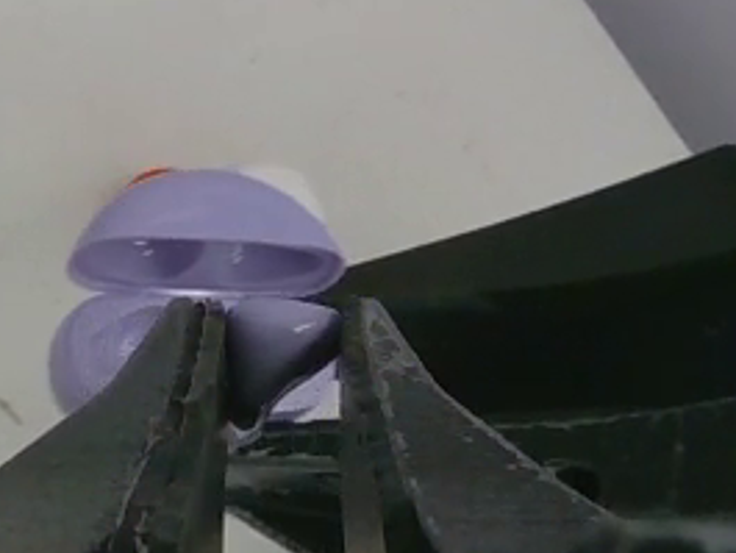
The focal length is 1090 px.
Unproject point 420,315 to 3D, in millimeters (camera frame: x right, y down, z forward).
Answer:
(10, 7, 209)

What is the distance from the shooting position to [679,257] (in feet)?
0.664

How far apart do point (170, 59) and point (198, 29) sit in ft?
0.095

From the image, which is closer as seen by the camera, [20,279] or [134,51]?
[20,279]

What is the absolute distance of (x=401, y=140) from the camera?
1.895ft

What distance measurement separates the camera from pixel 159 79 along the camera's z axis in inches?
19.95

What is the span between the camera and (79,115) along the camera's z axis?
47.4cm

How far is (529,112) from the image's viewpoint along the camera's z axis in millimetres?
647

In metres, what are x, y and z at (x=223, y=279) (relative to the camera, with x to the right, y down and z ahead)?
(-0.024, 0.000, 0.178)

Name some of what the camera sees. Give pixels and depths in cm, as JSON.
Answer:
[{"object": "lavender earbud", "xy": [298, 348], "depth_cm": 13.9}]

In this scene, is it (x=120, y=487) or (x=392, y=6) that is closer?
(x=120, y=487)

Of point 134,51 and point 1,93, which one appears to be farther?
point 134,51

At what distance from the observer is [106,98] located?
48.5 cm

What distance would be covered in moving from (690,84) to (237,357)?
658 mm

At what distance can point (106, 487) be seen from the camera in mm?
84

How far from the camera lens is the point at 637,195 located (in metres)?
0.210

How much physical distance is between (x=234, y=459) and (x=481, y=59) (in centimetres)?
48.9

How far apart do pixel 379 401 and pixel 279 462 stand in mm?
90
